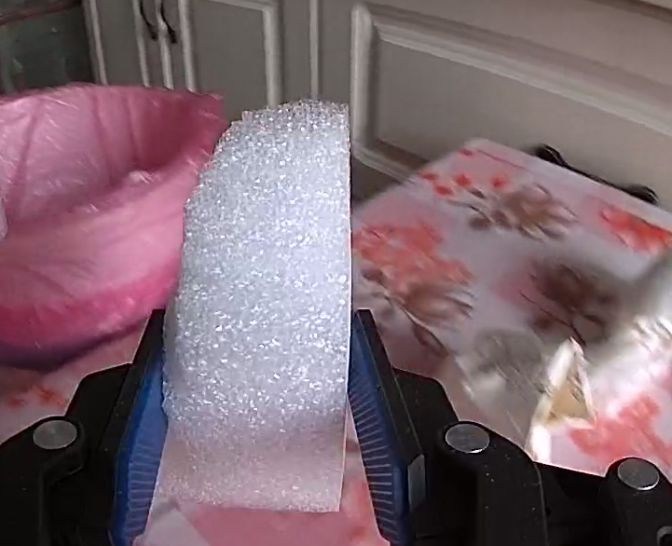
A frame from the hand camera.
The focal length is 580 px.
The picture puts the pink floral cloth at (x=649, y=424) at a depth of 27.0 cm.
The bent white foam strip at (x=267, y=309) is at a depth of 9.9 cm.
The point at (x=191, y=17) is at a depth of 84.0 cm.
